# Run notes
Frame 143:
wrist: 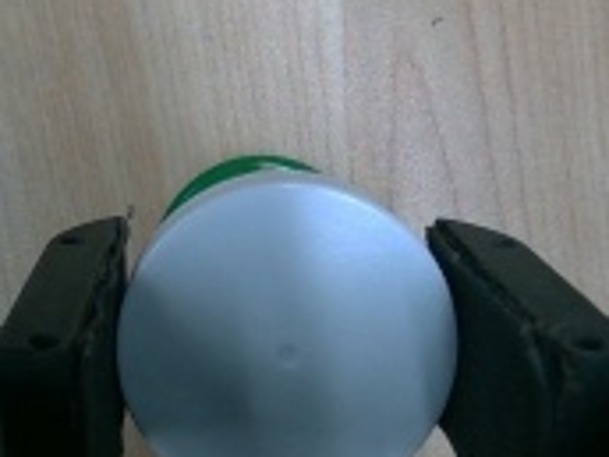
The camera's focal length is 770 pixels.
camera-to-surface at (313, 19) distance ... 5 inches
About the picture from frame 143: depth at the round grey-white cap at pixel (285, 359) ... 3 inches
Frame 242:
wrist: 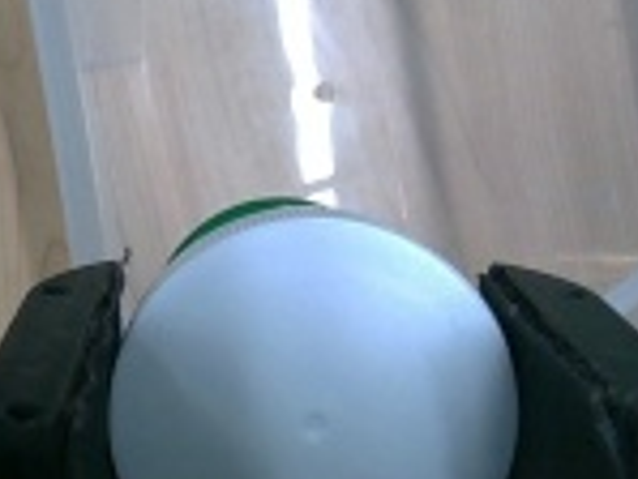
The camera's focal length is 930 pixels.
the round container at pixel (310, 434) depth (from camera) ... 3 inches
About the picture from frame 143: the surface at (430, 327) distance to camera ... 4 inches
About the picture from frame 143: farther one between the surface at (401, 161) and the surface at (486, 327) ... the surface at (401, 161)
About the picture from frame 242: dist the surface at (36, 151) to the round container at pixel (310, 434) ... 8 inches
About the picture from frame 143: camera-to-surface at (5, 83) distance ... 5 inches
